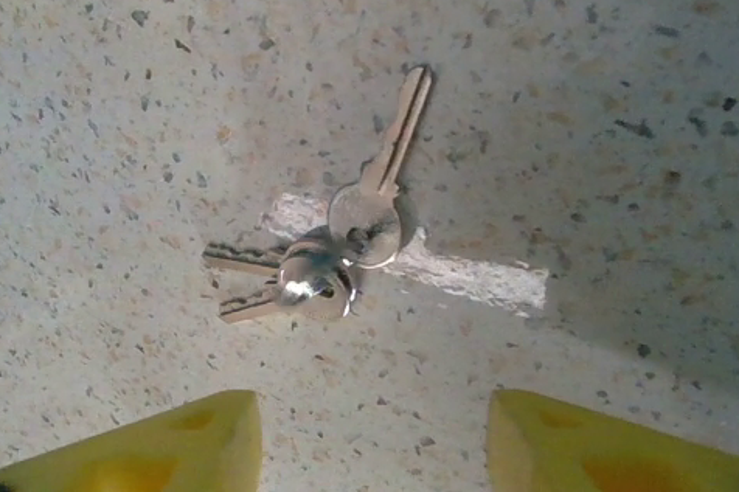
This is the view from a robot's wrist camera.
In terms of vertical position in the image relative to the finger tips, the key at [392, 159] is further up.
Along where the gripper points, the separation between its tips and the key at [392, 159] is 3.2 cm.
